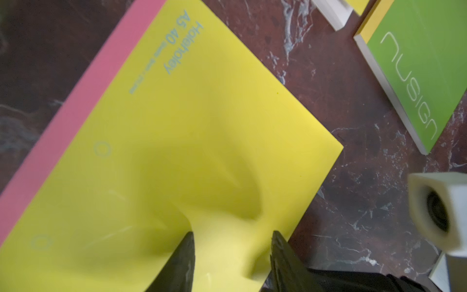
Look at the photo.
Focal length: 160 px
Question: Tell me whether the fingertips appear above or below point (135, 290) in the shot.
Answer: above

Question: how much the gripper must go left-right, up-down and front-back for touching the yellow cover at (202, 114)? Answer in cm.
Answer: left: 1.7 cm, up: 6.1 cm and forward: 2.7 cm

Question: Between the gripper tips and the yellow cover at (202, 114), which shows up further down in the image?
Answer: the gripper tips

